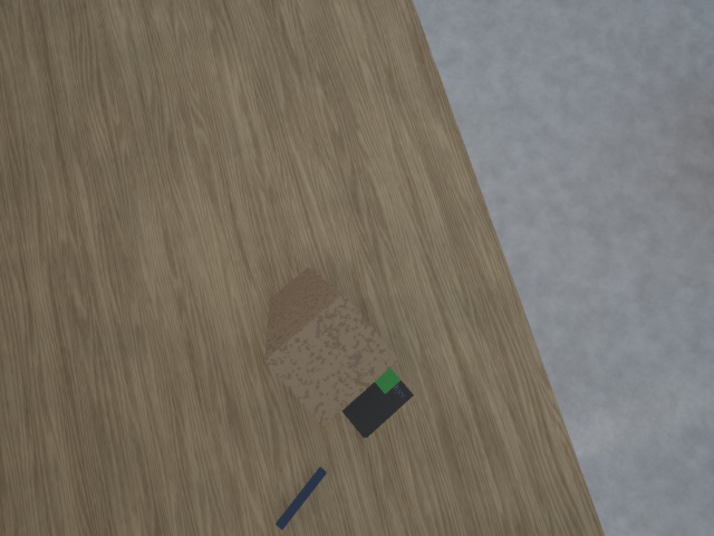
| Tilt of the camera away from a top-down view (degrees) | 10 |
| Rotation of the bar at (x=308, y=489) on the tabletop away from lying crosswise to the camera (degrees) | 51 |
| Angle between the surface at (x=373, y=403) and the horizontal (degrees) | 0 |
